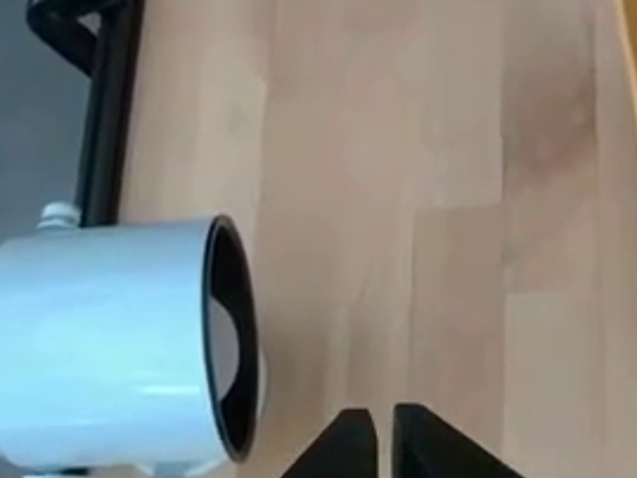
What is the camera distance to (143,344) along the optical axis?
283mm

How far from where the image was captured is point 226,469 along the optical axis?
407mm

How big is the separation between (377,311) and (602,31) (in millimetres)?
186

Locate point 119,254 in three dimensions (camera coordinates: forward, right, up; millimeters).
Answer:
(302, -78, -7)

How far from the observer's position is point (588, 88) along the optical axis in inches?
15.78

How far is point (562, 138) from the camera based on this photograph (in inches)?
15.64

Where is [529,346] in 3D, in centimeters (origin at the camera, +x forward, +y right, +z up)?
(37.0, 10.3, -5.3)

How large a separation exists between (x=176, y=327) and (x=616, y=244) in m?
0.217

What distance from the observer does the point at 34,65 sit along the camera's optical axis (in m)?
1.777

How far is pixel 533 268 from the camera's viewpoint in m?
0.381

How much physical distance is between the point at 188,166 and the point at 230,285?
138mm

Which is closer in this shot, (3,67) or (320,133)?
(320,133)

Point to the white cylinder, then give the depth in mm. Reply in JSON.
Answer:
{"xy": [65, 341], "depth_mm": 287}

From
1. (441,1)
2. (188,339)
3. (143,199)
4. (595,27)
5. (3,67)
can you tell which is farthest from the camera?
(3,67)

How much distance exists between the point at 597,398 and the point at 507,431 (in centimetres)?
4.4

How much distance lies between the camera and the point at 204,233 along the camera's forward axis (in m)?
0.305

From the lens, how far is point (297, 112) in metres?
0.462

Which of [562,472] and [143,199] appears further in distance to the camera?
[143,199]
